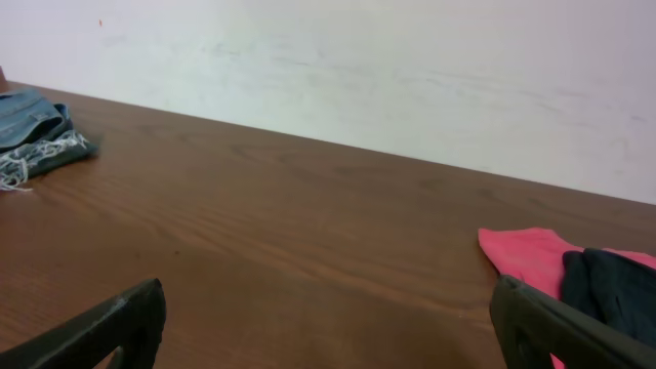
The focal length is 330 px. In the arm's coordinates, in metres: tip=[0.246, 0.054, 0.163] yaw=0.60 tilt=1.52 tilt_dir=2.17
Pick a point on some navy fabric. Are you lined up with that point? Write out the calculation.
Navy fabric: at (615, 287)
Going straight down, the gripper lands: below the image
Error right in the image ~ 0.267 m
Error up in the image ~ 0.153 m
Image right, in the arm's axes = (cos(yaw), sin(yaw)) = (cos(0.60), sin(0.60)) = (0.825, 0.565)
Image up, in the arm's axes = (-sin(yaw), cos(yaw)) = (-0.565, 0.825)
Move = error right * image right + error up * image up = 0.267 * (0.825, 0.565) + 0.153 * (-0.565, 0.825) = (0.134, 0.277) m
Goal = tip + move = (0.246, 0.054) + (0.134, 0.277) = (0.380, 0.331) m
Distance to move = sqrt(0.134**2 + 0.277**2) = 0.308 m
Lined up (within 0.02 m)? 0.308 >= 0.02, so no
